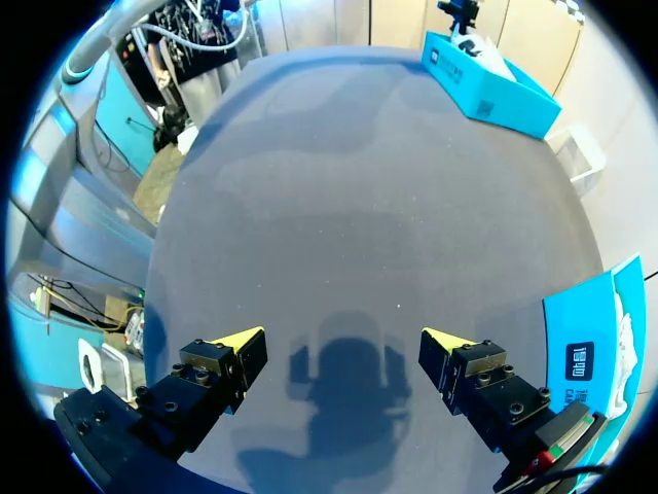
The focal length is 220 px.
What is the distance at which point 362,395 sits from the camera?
203mm

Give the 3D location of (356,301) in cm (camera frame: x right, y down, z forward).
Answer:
(1.4, 5.4, 24.2)

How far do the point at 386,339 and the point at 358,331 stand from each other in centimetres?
3.2

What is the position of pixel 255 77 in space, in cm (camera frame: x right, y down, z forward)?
(-28.4, -56.5, 48.3)

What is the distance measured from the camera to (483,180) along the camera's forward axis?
300 mm

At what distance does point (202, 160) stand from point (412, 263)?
434 millimetres

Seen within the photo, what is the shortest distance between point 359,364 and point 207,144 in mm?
501

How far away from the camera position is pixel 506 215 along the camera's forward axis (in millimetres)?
275

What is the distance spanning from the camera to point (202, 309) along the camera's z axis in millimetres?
241

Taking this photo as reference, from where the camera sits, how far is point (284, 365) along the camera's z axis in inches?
8.56

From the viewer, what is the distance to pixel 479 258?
25.3 centimetres

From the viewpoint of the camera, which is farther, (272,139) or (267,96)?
(267,96)

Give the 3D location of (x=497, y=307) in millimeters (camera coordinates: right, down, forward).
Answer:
(203, 71, 228)

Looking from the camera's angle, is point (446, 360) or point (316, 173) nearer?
point (446, 360)

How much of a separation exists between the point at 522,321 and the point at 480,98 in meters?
0.442

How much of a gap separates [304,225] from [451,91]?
50.8cm

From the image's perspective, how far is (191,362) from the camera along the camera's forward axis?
0.208 ft

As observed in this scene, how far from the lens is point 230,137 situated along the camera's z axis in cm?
36.2

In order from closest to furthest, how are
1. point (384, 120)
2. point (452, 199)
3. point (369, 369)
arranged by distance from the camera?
1. point (369, 369)
2. point (452, 199)
3. point (384, 120)

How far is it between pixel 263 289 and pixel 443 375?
22.3 cm

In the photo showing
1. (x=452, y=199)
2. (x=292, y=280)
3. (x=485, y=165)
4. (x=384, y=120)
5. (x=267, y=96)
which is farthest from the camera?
(x=267, y=96)

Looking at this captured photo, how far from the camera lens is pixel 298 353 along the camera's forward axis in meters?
0.222
